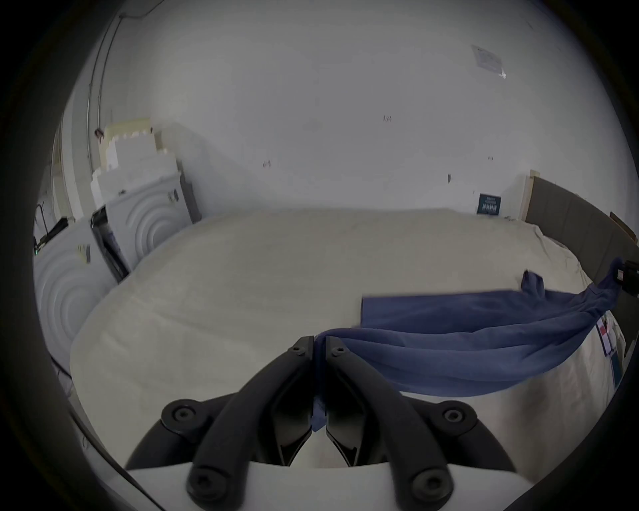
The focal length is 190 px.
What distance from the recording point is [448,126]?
0.641 metres

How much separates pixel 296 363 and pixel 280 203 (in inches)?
41.28

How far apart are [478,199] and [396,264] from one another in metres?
0.832

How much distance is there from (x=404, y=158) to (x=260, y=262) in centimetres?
81.4

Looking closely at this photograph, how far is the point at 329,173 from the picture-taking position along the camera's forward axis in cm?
90.5

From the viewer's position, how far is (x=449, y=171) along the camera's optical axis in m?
0.761

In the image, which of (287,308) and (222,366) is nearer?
(222,366)

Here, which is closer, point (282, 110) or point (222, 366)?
point (222, 366)

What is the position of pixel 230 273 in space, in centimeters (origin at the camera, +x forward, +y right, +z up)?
(48.7, -25.1, -5.0)

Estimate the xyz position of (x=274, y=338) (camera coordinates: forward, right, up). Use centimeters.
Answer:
(31.1, -8.3, -14.7)

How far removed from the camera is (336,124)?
766 mm

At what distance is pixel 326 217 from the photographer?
807mm

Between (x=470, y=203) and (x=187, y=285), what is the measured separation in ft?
4.367

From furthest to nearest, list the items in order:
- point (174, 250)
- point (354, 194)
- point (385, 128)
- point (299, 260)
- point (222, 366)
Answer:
point (354, 194) → point (385, 128) → point (174, 250) → point (299, 260) → point (222, 366)

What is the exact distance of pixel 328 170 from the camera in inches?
35.34

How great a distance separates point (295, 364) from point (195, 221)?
57.45 inches

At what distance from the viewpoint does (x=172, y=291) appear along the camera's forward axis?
0.432 metres

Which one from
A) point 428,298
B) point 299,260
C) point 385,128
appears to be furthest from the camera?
point 385,128

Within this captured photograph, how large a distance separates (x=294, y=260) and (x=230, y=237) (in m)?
0.349

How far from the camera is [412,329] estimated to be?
0.278 meters

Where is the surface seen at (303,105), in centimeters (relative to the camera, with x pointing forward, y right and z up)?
(73.6, -8.5, 74.1)

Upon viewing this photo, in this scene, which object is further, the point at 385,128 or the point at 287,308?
the point at 385,128

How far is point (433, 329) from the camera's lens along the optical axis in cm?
26.6
